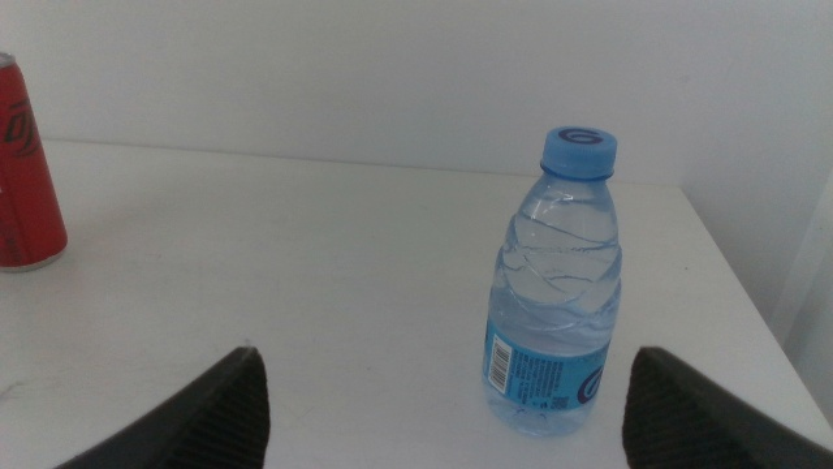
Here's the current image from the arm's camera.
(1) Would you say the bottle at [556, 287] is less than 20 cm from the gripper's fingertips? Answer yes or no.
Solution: yes
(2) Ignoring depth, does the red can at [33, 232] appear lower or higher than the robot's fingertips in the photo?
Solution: higher
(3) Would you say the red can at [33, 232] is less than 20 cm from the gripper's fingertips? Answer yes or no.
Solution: no
